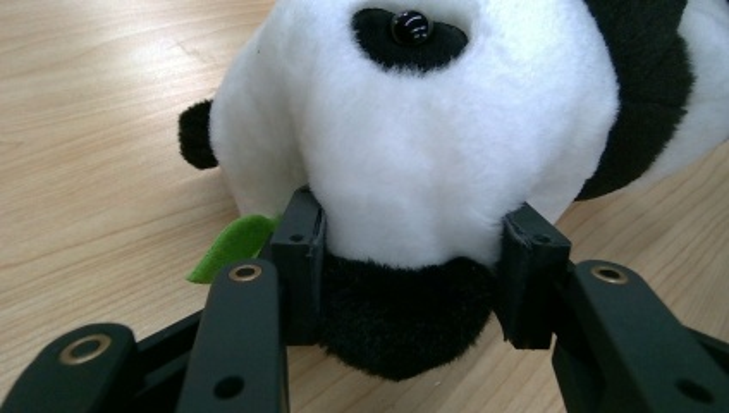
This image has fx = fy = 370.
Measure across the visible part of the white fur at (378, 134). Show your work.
Physical size ≈ 10.9 cm
Opposite edges: (212, 134), (606, 134)
Size in pixels = 606 - 212 = 394 px
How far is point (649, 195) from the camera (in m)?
0.228
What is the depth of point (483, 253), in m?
0.085
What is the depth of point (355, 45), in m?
0.078
